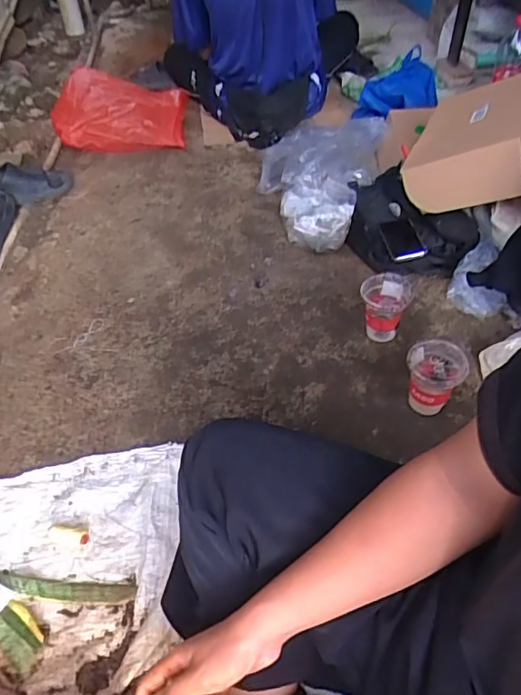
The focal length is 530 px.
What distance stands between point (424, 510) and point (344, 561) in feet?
0.289

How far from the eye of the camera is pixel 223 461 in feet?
1.811

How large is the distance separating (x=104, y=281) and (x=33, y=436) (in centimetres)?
41.8

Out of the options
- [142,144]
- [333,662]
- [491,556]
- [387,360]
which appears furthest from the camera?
[142,144]

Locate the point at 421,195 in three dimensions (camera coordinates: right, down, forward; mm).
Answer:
(343, -322, 1118)

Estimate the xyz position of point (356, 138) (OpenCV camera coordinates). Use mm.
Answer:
(266, -576, 1452)

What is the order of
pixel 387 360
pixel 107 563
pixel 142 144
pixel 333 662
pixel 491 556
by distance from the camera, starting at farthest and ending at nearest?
pixel 142 144, pixel 387 360, pixel 107 563, pixel 333 662, pixel 491 556

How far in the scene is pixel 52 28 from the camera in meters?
2.134

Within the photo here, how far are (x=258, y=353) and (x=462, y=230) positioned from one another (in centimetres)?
52.8

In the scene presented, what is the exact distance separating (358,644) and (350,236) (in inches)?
37.42

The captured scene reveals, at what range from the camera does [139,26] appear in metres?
2.336

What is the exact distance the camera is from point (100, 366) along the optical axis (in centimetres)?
103.8

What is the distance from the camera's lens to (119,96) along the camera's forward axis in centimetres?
160.0

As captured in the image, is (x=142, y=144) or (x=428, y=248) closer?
(x=428, y=248)

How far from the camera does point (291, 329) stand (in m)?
1.075

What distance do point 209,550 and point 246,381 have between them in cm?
46.9

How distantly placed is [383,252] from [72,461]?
0.847 metres

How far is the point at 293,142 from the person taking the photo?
4.804 ft

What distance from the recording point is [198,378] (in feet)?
3.279

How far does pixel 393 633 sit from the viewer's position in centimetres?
47.3

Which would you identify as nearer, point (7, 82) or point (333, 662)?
point (333, 662)

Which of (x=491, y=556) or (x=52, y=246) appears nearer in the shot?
(x=491, y=556)

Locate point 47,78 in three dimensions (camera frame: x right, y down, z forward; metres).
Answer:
(-0.800, -1.010, 1.973)
